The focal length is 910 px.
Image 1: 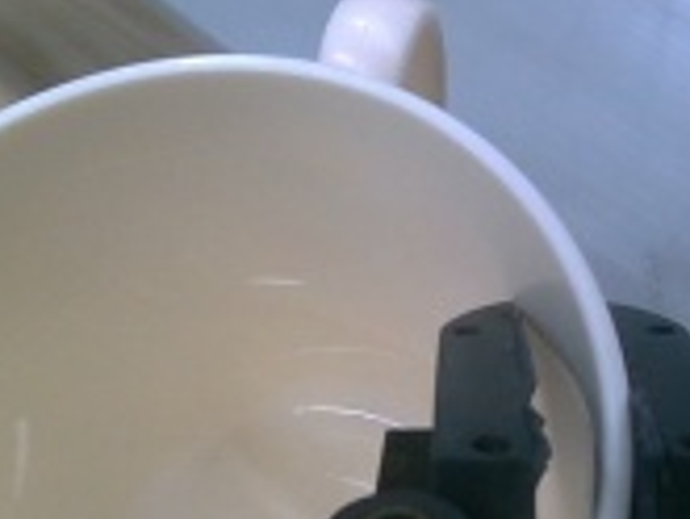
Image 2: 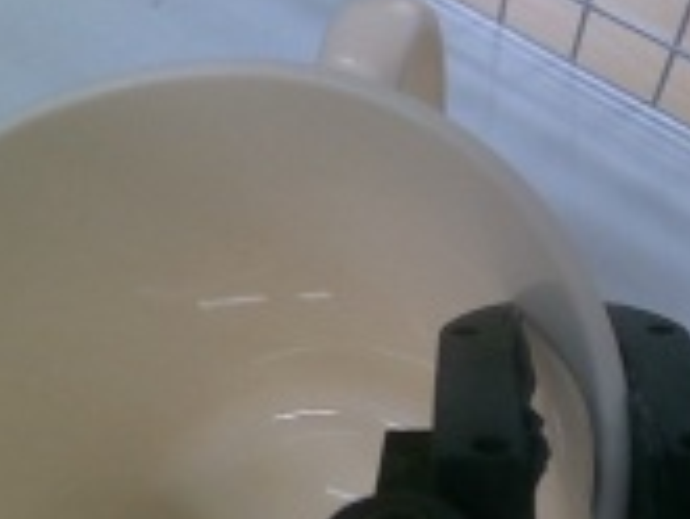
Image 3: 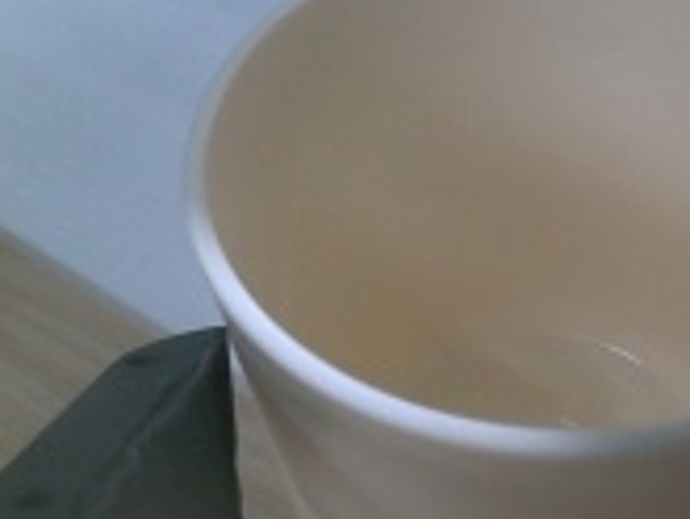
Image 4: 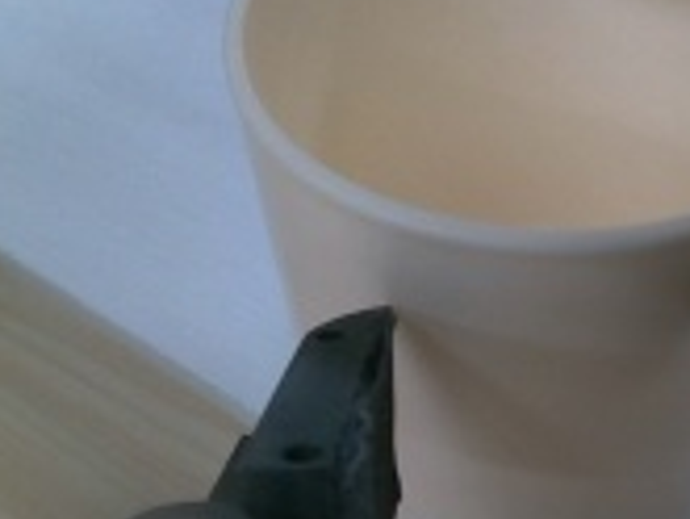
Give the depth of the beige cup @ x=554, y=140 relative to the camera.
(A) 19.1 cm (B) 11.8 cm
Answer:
A
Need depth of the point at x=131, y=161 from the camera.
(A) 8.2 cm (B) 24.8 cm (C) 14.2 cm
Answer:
B
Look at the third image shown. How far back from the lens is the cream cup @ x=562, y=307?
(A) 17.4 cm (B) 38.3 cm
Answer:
A
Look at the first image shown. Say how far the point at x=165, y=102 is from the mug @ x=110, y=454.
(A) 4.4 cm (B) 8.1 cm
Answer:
B
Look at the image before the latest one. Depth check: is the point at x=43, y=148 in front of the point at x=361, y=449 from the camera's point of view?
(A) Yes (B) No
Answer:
B
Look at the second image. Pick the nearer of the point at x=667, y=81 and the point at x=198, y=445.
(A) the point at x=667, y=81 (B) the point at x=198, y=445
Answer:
B
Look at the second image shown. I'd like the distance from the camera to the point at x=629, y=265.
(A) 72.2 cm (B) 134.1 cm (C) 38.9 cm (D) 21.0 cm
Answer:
D
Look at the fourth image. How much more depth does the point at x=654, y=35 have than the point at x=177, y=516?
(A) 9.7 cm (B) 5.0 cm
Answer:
A
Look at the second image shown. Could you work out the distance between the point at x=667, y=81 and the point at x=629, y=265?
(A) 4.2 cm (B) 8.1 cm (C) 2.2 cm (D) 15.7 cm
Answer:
B
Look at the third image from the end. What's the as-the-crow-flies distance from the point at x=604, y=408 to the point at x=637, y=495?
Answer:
1.0 cm.
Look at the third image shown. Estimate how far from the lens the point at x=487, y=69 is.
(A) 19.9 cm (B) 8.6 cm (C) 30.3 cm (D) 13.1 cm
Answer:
D
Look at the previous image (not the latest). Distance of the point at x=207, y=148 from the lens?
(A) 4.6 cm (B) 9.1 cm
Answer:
B
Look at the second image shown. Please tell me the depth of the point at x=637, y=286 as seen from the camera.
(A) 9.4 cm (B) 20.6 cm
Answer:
B
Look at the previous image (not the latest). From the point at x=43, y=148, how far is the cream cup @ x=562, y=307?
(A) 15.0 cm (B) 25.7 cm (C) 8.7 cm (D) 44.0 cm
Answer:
A
